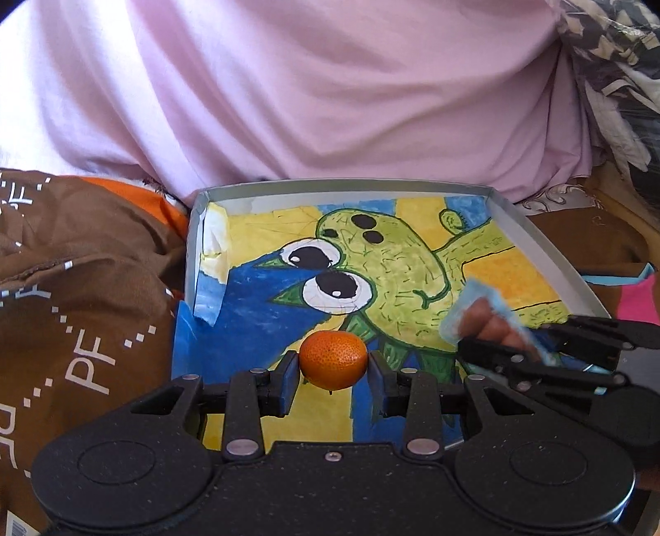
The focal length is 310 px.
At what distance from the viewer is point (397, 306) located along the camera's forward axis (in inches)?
9.41

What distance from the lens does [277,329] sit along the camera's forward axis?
21.1 cm

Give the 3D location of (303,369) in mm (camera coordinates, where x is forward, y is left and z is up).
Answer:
(142, 14, -40)

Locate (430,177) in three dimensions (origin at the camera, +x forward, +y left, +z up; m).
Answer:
(0.334, -0.114, 0.126)

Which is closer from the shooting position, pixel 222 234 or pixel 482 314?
pixel 482 314

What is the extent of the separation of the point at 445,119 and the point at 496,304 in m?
0.23

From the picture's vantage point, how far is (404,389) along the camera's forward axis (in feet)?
0.34

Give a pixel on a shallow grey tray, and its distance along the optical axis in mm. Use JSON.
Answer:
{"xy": [549, 252], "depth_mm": 281}

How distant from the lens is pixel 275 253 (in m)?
0.26

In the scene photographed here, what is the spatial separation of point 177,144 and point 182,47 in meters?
0.10

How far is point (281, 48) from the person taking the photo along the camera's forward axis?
0.23 meters

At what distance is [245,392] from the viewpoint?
0.284 feet

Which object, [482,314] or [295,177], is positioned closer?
[482,314]

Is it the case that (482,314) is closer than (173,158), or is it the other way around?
(482,314)

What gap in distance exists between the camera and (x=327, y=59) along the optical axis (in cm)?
24.3

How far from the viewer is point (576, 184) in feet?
1.18

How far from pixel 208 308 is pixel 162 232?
77 millimetres

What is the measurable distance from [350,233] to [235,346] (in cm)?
15.5

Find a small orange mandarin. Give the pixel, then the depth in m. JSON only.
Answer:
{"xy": [333, 360], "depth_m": 0.137}
